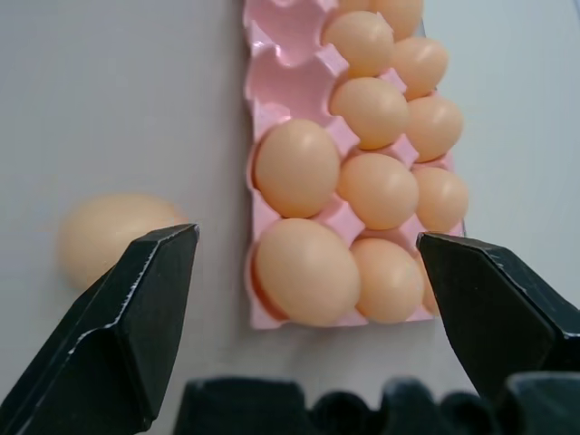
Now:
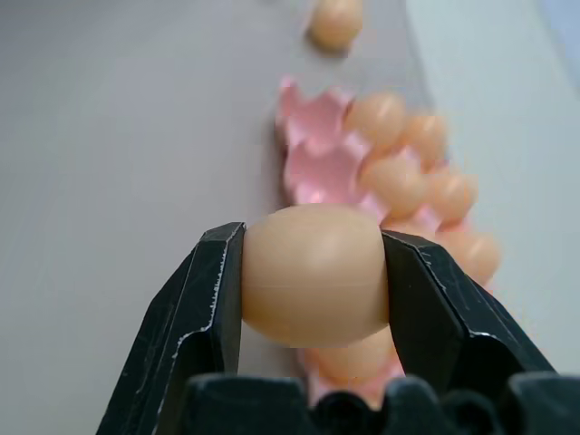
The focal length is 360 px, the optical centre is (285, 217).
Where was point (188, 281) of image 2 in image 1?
on the gripper
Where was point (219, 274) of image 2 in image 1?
on the gripper
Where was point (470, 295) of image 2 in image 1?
on the gripper
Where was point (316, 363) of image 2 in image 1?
[261, 189]
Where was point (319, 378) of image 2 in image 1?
[263, 202]
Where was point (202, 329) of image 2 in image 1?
on the gripper
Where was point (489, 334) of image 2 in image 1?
on the gripper
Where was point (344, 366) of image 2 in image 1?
[289, 188]
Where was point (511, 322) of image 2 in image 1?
on the gripper
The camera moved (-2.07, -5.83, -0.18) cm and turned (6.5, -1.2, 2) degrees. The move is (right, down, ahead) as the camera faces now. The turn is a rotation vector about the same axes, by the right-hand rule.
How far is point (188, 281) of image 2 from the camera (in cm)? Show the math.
Match in image 1: it moves with the camera, so can't triangulate
Depth by eye ≈ 6.9 cm
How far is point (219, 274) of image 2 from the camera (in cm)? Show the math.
Match in image 1: it moves with the camera, so can't triangulate
Depth by eye ≈ 7.0 cm
